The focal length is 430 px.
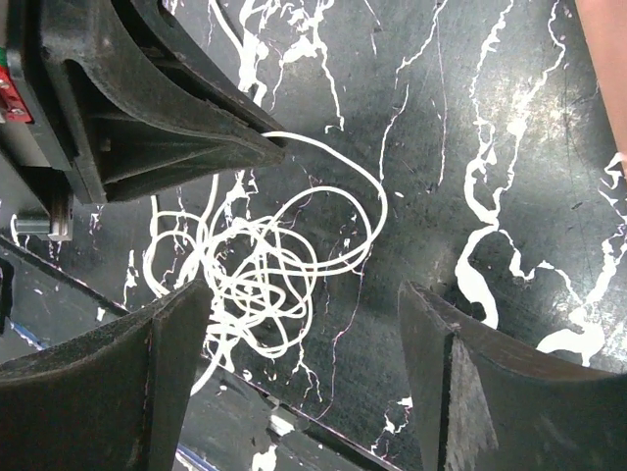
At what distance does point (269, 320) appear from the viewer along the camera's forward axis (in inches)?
9.63

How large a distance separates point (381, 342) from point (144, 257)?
0.17m

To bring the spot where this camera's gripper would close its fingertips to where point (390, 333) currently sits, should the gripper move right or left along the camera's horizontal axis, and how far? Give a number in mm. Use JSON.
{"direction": "right", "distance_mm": 43}

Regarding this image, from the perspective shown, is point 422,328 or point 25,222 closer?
point 422,328

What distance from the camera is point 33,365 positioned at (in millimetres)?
76

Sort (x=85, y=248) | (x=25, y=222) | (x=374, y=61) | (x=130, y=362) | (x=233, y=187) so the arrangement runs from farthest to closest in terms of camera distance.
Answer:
1. (x=85, y=248)
2. (x=233, y=187)
3. (x=374, y=61)
4. (x=25, y=222)
5. (x=130, y=362)

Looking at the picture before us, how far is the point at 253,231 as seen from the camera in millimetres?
244

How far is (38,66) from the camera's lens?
9.1cm

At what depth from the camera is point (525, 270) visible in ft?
0.59

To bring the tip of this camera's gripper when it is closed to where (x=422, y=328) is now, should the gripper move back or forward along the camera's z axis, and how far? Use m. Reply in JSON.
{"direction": "back", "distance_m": 0.034}

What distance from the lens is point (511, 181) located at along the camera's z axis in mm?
178

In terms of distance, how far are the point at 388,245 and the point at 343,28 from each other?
10.7 cm

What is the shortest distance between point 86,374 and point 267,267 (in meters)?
0.17

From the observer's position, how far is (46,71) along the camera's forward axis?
0.09 m

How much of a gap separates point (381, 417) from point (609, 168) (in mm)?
155

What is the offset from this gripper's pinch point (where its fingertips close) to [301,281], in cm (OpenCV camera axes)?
(-0.2, 0.6, 8.3)

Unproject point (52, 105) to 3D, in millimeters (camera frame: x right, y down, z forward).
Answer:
(-61, -30, 100)

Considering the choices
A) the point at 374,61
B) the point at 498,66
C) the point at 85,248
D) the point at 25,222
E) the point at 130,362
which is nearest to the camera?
the point at 130,362

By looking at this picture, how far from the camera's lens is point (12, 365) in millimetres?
78

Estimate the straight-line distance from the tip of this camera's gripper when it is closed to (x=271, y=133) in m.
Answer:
0.07

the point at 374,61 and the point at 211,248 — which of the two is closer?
the point at 374,61

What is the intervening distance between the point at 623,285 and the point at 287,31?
7.59 inches

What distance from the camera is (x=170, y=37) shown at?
13.6 centimetres

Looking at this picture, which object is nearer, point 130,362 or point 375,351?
point 130,362

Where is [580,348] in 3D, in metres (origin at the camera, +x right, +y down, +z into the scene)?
(0.111, 0.047, 0.172)

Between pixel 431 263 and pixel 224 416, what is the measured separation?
0.557 feet

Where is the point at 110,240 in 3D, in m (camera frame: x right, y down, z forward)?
(-0.144, 0.004, 0.303)
